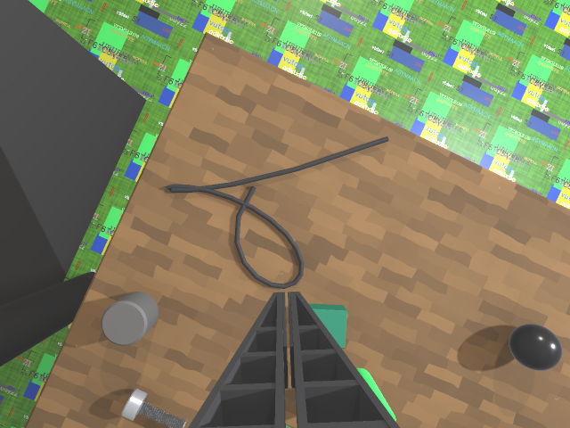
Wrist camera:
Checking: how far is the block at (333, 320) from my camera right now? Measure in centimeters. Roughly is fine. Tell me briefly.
Approximately 27 centimetres.
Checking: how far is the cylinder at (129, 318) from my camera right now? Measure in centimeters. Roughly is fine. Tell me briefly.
I'd estimate 25 centimetres.
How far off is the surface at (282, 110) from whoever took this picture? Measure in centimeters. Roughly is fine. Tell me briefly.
Estimated at 28 centimetres.
